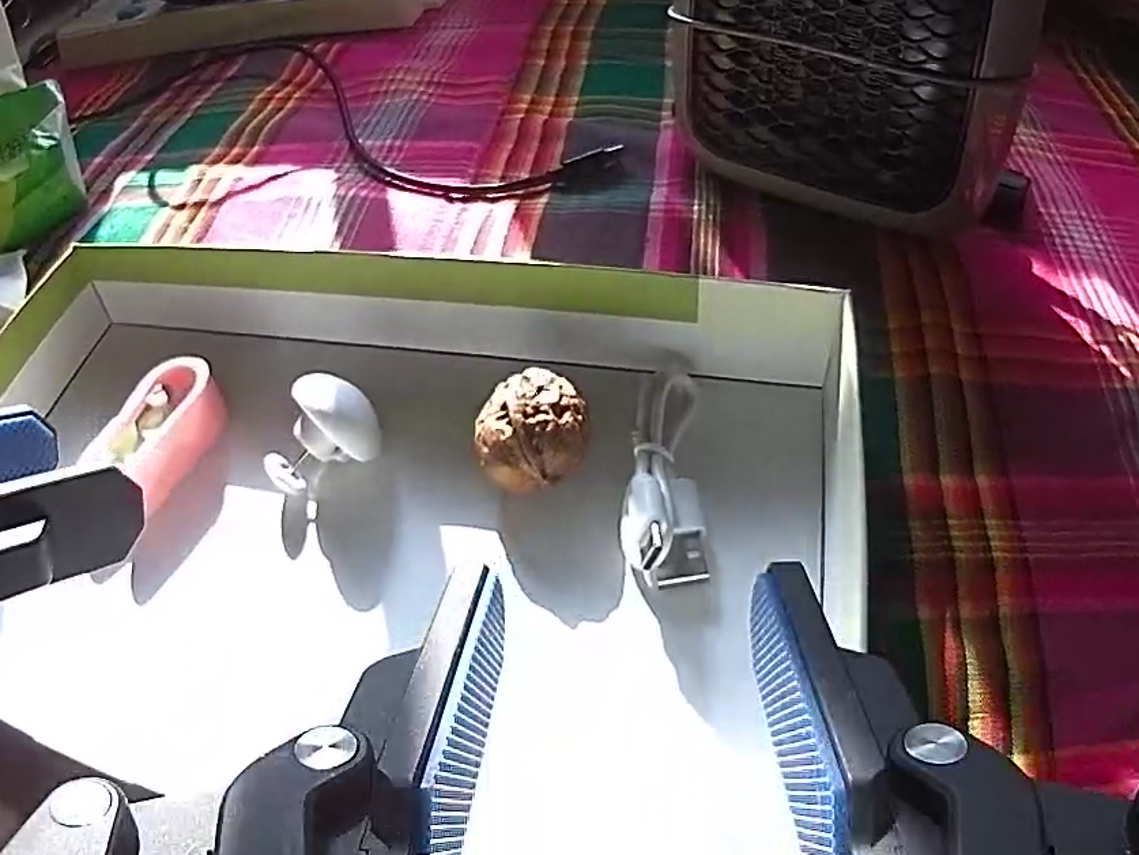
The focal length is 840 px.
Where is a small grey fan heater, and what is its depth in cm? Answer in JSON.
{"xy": [859, 22], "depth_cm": 22.3}
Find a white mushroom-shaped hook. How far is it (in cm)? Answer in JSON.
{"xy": [335, 426], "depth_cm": 19.4}
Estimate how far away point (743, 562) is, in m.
0.187
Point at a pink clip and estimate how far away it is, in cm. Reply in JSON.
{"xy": [168, 433], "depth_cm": 19.9}
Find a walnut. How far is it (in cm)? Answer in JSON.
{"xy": [532, 426], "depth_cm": 18.9}
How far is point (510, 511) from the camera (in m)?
0.199
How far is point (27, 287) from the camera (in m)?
0.271
